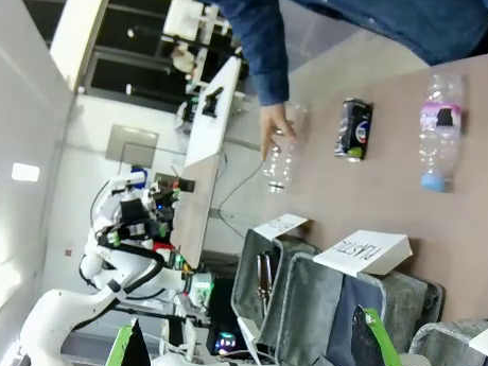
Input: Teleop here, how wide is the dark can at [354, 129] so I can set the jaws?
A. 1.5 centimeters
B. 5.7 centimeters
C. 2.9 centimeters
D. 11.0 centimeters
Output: B
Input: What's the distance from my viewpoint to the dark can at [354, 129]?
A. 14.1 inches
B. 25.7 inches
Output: B
